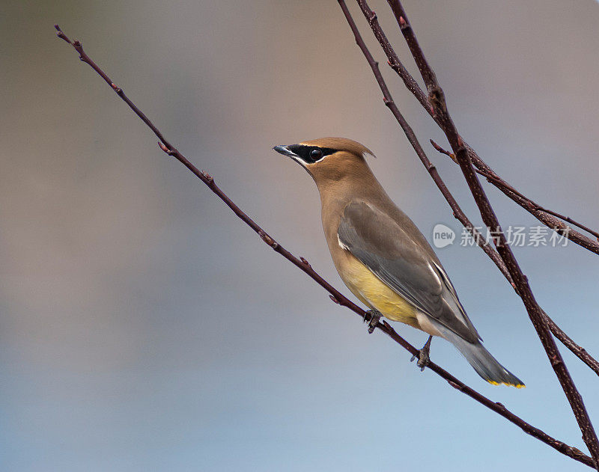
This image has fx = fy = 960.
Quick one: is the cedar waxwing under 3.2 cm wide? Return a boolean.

False

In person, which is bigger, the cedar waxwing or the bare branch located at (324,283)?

The bare branch.

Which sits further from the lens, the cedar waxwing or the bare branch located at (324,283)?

The cedar waxwing.

